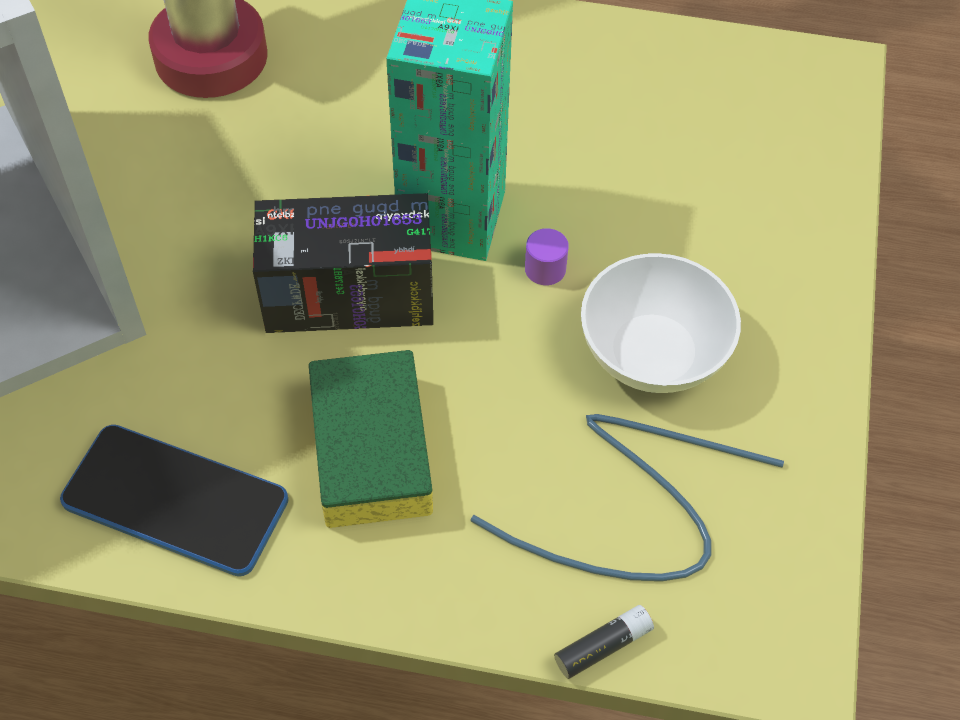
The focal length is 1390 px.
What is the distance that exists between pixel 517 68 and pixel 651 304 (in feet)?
0.873

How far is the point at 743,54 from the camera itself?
118.3 cm

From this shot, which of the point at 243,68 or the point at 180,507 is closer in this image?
the point at 180,507

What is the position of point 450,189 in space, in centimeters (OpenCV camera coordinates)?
(-2.1, -12.3, 99.8)

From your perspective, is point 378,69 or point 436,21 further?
point 378,69

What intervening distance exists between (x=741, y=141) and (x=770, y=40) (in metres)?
0.120

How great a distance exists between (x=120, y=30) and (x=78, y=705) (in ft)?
2.423

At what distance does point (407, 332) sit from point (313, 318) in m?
0.070

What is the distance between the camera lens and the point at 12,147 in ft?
3.596

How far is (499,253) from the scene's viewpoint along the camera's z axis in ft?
3.497

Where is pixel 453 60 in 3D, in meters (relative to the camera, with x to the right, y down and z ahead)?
(-0.017, -0.194, 0.899)

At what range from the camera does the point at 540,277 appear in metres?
1.042

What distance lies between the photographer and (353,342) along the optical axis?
1.021 meters

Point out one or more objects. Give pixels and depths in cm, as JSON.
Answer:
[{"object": "box", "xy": [452, 116], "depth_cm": 93.3}, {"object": "sponge", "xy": [370, 439], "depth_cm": 93.4}]

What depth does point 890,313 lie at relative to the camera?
1794 mm

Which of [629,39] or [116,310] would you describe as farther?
[629,39]

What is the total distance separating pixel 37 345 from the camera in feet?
3.269

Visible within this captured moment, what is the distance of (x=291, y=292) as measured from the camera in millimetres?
982
